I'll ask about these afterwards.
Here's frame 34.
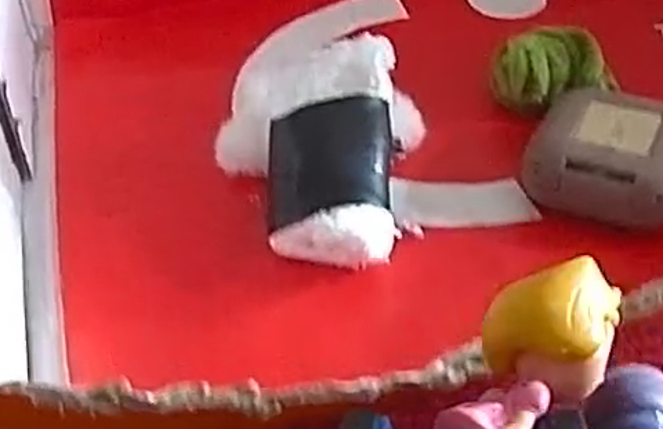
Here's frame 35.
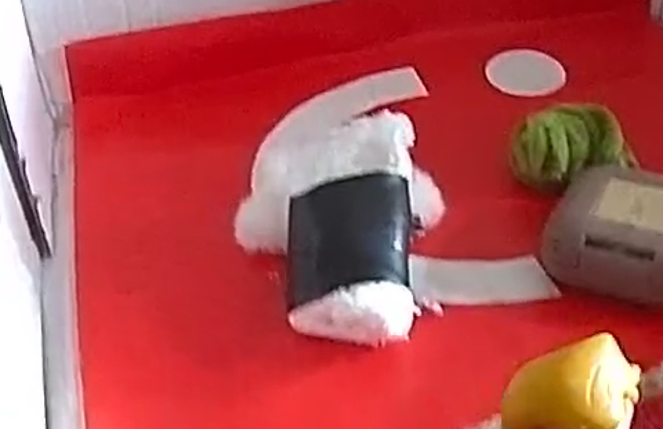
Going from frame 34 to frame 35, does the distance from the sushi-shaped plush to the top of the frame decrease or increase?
increase

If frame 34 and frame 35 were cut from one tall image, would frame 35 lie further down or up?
up

